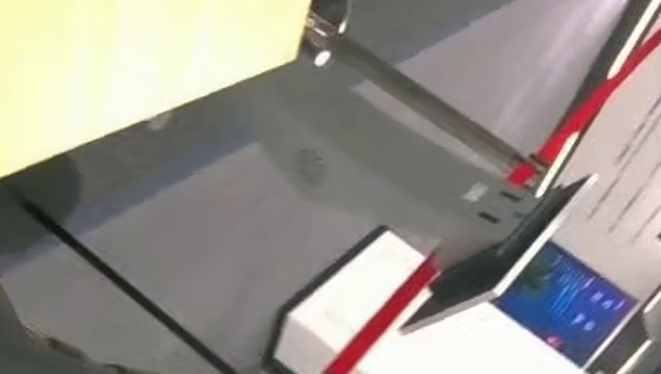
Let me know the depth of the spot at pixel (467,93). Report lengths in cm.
405.1 centimeters.
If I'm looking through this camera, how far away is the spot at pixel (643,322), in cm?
663.3 centimeters.
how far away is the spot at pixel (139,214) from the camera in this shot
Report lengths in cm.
212.8 centimeters.
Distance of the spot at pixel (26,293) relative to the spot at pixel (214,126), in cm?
68.0 centimeters.
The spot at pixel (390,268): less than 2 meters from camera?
No.
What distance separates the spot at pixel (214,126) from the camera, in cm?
216.4 centimeters.
